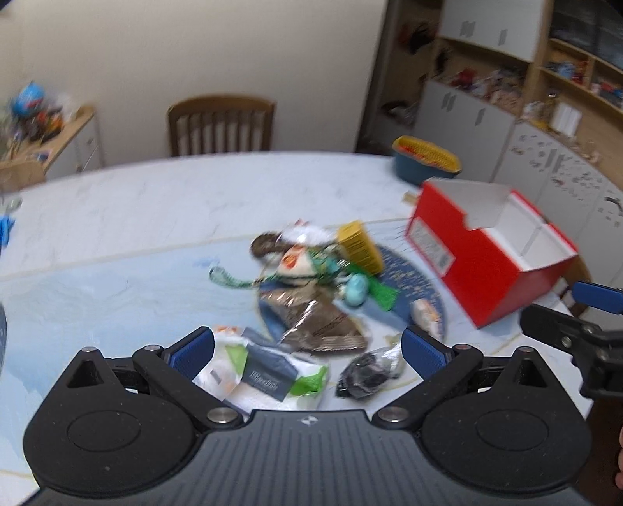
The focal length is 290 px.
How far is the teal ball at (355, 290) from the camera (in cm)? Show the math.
True size ~ 4.0 cm
Edges: (352, 306), (360, 274)
Apparent size = sqrt((360 - 352)**2 + (306 - 274)**2) = 33 px
Depth = focal length * true size / apparent size = 290 * 4.0 / 33 = 35.2 cm
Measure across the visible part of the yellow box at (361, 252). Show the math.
True size ~ 8.0 cm
Edges: (345, 224), (375, 275)
Apparent size = sqrt((375 - 345)**2 + (275 - 224)**2) = 59 px
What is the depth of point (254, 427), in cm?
5.5
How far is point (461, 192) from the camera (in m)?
0.47
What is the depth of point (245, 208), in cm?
47.7
